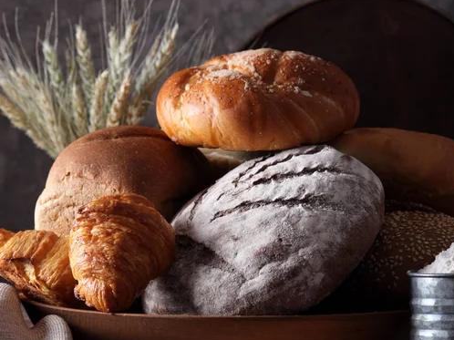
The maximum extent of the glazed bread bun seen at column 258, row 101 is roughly 18.5 cm.
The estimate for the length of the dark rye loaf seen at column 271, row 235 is 21.3 cm.
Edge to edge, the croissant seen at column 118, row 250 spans 8.0 cm.
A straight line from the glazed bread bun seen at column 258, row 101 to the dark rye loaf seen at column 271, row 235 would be 16.2 cm long.
